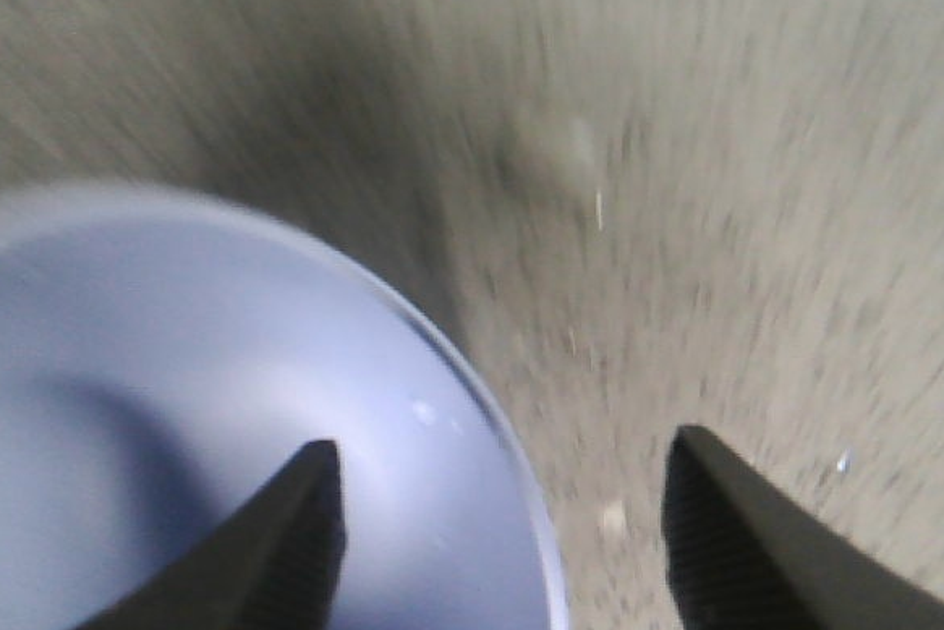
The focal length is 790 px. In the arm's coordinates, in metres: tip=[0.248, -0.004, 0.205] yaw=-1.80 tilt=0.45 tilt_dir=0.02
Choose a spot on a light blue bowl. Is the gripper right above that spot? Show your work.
Light blue bowl: at (177, 337)
Where the gripper would land: (525, 471)
Error right in the picture ≈ -0.071 m
Error up in the picture ≈ 0.026 m
Picture right, in the arm's axes = (cos(yaw), sin(yaw)) = (cos(-1.80), sin(-1.80)) = (-0.227, -0.974)
Picture up, in the arm's axes = (-sin(yaw), cos(yaw)) = (0.974, -0.227)
Move = error right * picture right + error up * picture up = -0.071 * (-0.227, -0.974) + 0.026 * (0.974, -0.227) = (0.041, 0.063) m
Target = tip + move = (0.248, -0.004) + (0.041, 0.063) = (0.289, 0.059) m
Distance to move = sqrt(0.041^2 + 0.063^2) = 0.075 m
Lined up (within 0.02 m)? 0.075 >= 0.02, so no
